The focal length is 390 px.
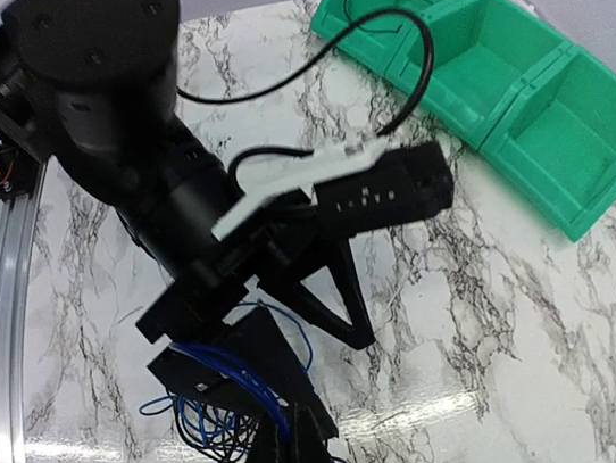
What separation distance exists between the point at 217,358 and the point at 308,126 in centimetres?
28.6

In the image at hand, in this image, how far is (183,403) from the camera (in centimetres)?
26.6

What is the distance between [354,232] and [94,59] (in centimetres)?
10.9

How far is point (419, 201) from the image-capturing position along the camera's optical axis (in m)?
0.131

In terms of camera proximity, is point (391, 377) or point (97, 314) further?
point (97, 314)

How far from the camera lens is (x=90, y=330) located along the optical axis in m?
0.296

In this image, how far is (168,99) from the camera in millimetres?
133

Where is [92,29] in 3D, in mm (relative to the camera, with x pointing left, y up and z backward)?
(68, 65, -101)

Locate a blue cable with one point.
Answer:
[243, 377]

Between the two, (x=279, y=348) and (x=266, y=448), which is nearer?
(x=266, y=448)

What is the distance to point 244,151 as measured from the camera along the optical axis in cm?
34.6

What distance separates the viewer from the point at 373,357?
0.919 ft

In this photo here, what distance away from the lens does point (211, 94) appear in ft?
1.353

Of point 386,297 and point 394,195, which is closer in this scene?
point 394,195

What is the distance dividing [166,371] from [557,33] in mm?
464

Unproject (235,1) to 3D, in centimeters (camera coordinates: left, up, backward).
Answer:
(10.8, 35.8, -53.3)

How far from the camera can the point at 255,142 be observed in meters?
0.375

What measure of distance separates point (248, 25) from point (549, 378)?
20.56 inches
